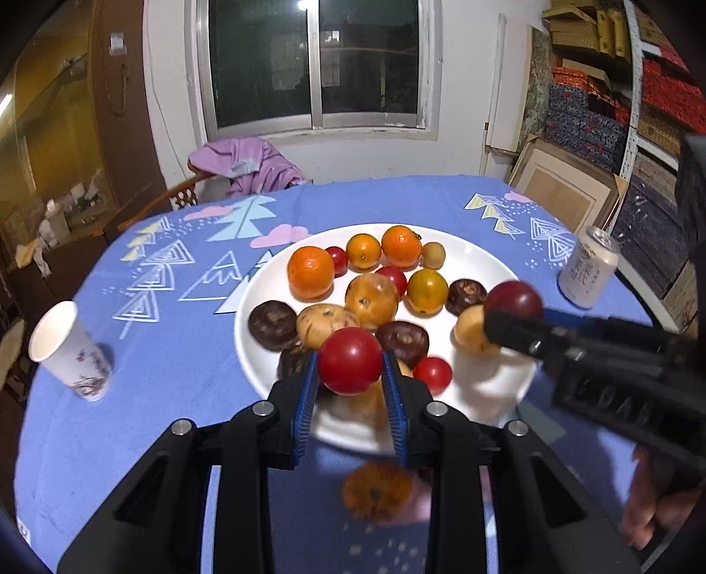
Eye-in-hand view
### What distance separates the spot at pixel (558, 190) from the camera?
91.2 cm

### Of the spot at pixel (334, 226) and the white plate at (484, 260), which sits deeper in the scene? (Use NOT_FOUND if it's out of view.)
the spot at pixel (334, 226)

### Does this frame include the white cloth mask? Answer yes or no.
no

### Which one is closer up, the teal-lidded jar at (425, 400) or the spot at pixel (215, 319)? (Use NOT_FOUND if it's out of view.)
NOT_FOUND

### Where in the image do you see a red tomato, and how far from the camera (in cm)? (Use NOT_FOUND if it's out of view.)
(350, 360), 10.7 cm

